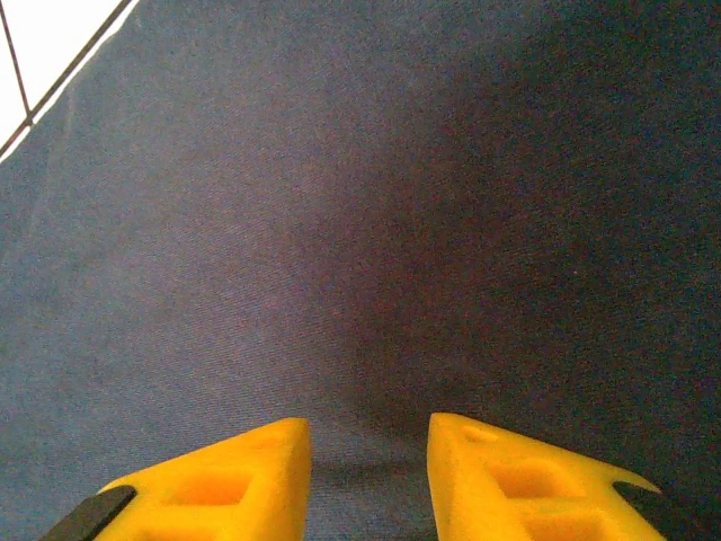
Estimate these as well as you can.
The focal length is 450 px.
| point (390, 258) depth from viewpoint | 0.101 m |
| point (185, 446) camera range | 0.141 m |
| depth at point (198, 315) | 0.134 m |
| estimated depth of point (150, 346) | 0.147 m |
